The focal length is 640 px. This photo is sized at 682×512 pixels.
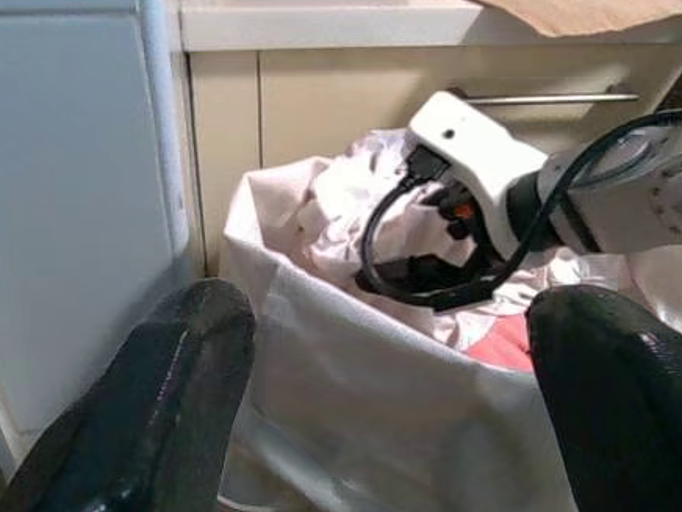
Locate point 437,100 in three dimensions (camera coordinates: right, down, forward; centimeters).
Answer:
(5.8, -9.3, 38.0)

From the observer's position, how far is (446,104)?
0.378m

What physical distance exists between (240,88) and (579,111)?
0.352 metres

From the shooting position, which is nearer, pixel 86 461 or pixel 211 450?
pixel 86 461

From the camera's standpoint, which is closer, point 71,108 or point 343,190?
point 71,108

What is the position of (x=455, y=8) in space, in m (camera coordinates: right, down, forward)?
(0.104, -0.224, 0.573)

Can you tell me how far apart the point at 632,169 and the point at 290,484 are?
22.9 cm

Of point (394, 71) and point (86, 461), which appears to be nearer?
point (86, 461)

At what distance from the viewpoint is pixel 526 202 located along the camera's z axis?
1.131 ft

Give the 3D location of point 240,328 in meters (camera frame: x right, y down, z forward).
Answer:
(-0.015, 0.011, 0.094)

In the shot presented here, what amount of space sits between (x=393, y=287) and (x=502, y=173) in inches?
4.43

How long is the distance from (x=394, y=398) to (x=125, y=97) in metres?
0.199

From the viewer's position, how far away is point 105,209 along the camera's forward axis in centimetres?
34.9

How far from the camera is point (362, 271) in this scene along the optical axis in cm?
44.0

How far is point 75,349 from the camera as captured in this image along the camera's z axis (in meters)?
0.400

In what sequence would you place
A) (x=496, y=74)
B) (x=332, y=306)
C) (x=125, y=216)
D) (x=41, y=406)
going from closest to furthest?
(x=332, y=306) < (x=125, y=216) < (x=41, y=406) < (x=496, y=74)

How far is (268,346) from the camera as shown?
12.47 inches

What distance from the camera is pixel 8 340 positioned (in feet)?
1.262

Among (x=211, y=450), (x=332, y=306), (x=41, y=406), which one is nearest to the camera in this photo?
(x=211, y=450)

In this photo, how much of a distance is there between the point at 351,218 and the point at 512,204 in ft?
0.517

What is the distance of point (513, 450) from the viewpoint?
0.917ft

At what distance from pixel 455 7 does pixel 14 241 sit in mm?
427

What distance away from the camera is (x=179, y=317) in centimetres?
8.1
